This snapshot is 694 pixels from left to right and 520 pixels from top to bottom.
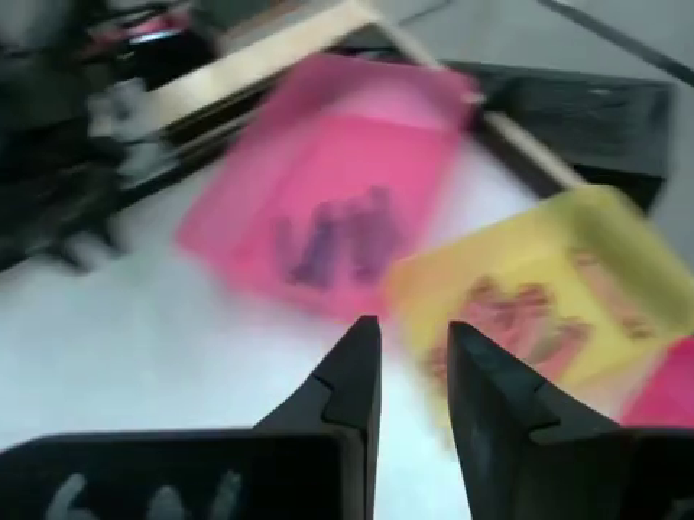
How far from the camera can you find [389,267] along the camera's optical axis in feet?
1.348

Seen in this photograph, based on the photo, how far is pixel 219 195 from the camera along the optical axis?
429mm

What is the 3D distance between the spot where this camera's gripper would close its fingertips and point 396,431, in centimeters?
25.0

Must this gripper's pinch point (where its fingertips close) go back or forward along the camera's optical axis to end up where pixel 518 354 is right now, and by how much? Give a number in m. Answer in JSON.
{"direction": "forward", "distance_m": 0.236}

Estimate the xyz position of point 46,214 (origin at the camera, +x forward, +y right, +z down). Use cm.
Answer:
(37.1, -23.1, -3.5)

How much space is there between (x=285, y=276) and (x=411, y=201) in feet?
0.452

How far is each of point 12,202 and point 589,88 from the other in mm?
883

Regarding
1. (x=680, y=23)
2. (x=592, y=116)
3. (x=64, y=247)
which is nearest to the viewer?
(x=64, y=247)

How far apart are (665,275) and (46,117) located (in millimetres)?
469

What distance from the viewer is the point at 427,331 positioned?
1.224 ft

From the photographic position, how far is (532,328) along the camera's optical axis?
1.160 feet

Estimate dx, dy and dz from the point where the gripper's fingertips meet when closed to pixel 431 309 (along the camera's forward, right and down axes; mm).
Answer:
(274, 54, 22)

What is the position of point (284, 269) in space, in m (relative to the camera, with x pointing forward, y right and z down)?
(0.433, -0.057, 0.009)

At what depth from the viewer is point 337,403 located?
0.217ft

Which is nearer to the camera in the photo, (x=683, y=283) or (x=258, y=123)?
(x=683, y=283)

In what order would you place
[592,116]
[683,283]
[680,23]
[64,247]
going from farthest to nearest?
[680,23] > [592,116] > [64,247] > [683,283]

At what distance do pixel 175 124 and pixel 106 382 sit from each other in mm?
295

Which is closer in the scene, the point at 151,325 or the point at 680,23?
the point at 151,325

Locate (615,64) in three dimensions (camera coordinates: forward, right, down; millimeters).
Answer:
(1636, 971, -709)

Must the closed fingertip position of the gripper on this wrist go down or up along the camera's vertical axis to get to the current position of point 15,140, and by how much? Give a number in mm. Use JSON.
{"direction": "up", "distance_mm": 105}

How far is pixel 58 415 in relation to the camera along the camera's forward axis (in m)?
0.397

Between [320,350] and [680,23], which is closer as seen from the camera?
[320,350]

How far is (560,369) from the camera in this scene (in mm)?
333

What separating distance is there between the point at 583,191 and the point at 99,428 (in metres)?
0.427

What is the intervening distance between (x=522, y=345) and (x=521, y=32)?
188.5cm

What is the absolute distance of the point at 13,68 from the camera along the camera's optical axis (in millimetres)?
349

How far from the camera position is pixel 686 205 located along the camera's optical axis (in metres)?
1.309
